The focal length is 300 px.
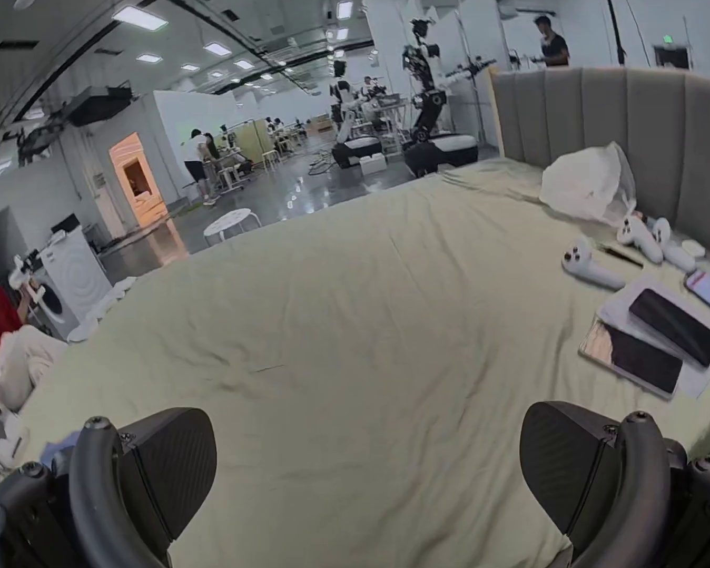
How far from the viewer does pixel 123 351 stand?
669 millimetres

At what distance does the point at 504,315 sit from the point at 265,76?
7.87 m

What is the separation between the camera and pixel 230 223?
5.130ft

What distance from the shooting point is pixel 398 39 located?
4412 millimetres

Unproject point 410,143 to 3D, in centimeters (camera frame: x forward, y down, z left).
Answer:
(265.9, -136.5, -52.7)

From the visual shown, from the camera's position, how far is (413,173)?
272.9 cm

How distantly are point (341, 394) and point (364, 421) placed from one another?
5.9cm

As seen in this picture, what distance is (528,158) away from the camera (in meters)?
0.91

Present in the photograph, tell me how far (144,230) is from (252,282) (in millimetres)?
6860

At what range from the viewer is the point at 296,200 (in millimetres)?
3598

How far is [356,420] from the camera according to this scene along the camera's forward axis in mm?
363

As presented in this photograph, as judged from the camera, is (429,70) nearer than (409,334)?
No

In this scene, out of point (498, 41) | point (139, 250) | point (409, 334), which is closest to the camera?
point (409, 334)

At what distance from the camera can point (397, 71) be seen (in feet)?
15.36

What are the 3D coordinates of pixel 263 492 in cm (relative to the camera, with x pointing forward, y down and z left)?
(30.2, 25.7, 11.4)

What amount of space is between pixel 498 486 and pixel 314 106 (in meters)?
7.33

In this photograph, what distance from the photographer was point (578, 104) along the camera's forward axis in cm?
55.9

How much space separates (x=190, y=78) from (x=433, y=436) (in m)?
8.76

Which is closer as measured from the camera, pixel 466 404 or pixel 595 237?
pixel 466 404

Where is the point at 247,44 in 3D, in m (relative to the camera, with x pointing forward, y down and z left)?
(5.568, -5.891, 2.802)

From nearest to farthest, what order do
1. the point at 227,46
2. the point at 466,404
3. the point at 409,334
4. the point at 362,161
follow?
the point at 466,404 < the point at 409,334 < the point at 362,161 < the point at 227,46

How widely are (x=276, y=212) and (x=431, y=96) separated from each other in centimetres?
213.8

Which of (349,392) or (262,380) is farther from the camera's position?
(262,380)
